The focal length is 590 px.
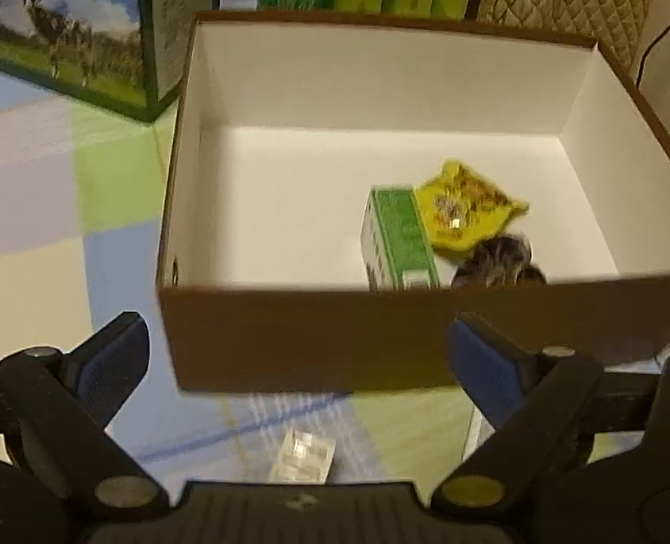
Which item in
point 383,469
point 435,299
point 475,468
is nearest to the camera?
point 475,468

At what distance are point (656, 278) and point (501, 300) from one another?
0.319 ft

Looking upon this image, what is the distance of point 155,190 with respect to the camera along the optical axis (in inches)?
17.85

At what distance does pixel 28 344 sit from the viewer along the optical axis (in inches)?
14.21

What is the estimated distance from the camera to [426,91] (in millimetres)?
487

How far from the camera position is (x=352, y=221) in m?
0.458

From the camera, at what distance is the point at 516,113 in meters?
0.515

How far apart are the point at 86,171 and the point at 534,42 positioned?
1.277ft

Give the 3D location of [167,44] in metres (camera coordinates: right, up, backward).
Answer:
(-0.141, 0.189, -0.459)

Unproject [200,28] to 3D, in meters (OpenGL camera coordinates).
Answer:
(-0.101, 0.182, -0.413)

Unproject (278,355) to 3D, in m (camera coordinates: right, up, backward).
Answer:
(-0.030, -0.045, -0.319)

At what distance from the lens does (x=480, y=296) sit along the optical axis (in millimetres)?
286

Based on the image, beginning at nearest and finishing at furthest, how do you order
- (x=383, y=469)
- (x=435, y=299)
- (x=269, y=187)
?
(x=435, y=299), (x=383, y=469), (x=269, y=187)

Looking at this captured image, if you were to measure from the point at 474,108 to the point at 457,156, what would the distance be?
0.153ft

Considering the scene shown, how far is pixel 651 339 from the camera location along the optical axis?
0.375 metres

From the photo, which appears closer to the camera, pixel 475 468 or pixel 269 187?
pixel 475 468

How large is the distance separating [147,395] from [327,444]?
0.404ft

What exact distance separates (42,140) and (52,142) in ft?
0.036

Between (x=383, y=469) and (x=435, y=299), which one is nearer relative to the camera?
(x=435, y=299)

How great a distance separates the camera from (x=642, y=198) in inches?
16.34

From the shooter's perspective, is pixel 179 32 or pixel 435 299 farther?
pixel 179 32

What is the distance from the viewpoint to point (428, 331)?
310 mm

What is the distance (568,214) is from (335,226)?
0.680 ft
